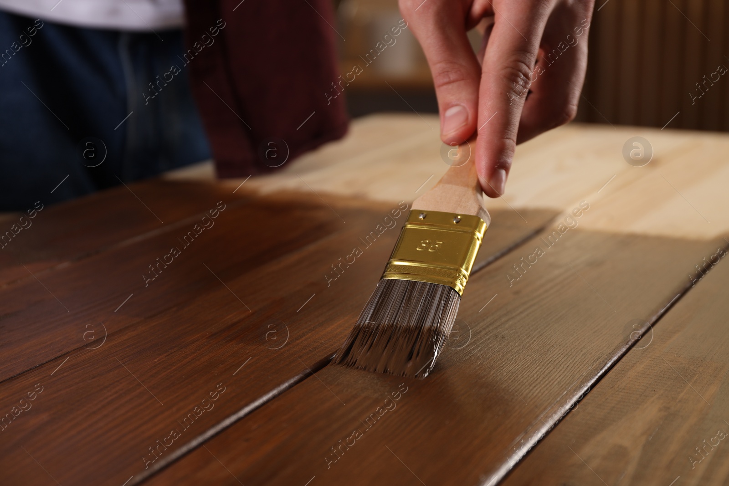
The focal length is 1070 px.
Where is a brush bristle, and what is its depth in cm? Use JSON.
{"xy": [401, 328], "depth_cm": 42.9}
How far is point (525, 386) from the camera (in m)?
0.402
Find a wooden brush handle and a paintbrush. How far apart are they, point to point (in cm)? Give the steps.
Wooden brush handle: at (456, 192), depth ≈ 47.4 cm
Paintbrush: at (421, 281), depth ≈ 44.1 cm
Gap across the image ≈ 4.2 cm
Depth gap = 47.4 − 44.1 = 3.3 cm
Distance = √(gap across the image² + depth gap²) = √(4.2² + 3.3²) = 5.3 cm
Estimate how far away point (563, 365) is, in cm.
41.6
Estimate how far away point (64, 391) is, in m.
0.407
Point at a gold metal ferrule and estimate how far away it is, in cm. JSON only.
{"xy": [437, 248], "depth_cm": 44.7}
